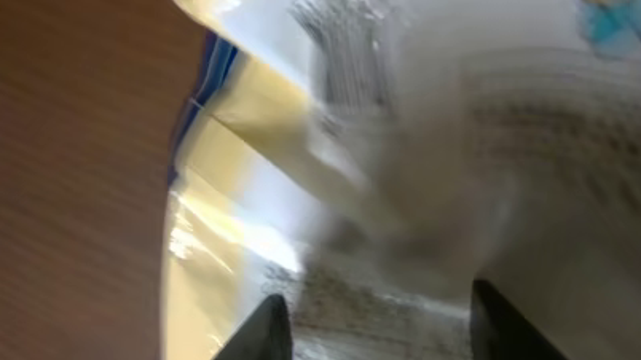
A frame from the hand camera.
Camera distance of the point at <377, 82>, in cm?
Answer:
Roughly 10.2 cm.
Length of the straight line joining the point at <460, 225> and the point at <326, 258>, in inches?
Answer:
Estimated: 1.2 in.
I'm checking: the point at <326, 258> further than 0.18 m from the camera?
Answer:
no
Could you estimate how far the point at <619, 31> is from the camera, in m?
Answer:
The camera is 0.087 m from the point at <619, 31>.
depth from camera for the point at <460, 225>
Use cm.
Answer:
The depth is 10.5 cm.
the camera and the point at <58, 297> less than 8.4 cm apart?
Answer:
no
